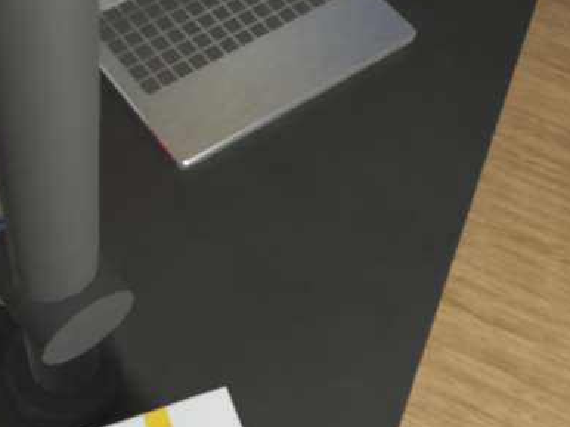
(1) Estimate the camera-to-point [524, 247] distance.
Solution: 1.558 meters
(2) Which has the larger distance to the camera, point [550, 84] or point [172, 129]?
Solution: point [550, 84]
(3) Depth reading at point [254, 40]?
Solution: 0.871 meters
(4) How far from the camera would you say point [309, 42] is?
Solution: 0.882 meters
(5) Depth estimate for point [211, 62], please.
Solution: 0.848 meters
